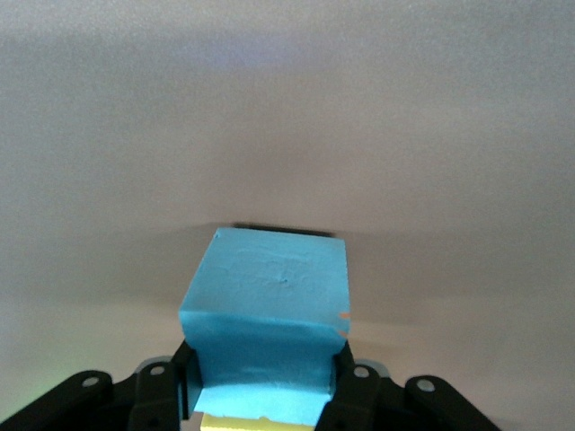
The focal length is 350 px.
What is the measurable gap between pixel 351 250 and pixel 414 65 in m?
0.091

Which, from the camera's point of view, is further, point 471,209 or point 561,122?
point 471,209

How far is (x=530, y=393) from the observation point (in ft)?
0.760

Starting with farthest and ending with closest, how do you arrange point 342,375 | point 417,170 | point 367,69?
point 417,170 > point 367,69 > point 342,375

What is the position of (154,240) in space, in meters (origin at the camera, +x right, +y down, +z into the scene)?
(-0.073, 0.011, 0.186)

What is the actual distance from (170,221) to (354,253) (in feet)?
0.317

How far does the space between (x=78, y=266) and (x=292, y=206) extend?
0.132 m

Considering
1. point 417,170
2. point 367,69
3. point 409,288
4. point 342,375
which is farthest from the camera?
point 409,288

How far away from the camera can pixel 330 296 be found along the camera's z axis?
0.133 meters

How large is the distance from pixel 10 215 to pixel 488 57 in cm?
23.7

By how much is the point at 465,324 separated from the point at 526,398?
0.292 feet

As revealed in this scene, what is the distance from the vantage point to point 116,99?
0.484 ft

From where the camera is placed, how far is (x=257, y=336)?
0.124 metres

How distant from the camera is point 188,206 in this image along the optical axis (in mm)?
173

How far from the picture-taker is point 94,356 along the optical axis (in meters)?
0.245

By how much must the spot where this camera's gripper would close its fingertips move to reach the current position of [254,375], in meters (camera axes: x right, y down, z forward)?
(-0.003, -0.002, -0.031)

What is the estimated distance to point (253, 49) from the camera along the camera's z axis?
13.3 cm

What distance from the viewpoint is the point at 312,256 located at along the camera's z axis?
0.154m

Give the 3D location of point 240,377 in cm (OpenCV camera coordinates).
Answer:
(-1.9, 6.2, 13.5)

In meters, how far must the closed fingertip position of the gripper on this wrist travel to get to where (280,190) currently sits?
0.076

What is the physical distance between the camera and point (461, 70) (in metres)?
0.132

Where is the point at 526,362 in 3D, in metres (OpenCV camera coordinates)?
(0.148, 0.090, 0.216)

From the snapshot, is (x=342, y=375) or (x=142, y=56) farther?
(x=142, y=56)

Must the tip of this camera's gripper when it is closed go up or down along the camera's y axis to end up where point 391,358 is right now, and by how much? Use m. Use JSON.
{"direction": "down", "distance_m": 0.027}

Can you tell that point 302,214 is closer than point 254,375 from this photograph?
No

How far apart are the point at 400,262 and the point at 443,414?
0.311 feet

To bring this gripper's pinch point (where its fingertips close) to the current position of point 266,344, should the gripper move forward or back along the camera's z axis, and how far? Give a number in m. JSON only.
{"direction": "back", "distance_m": 0.038}
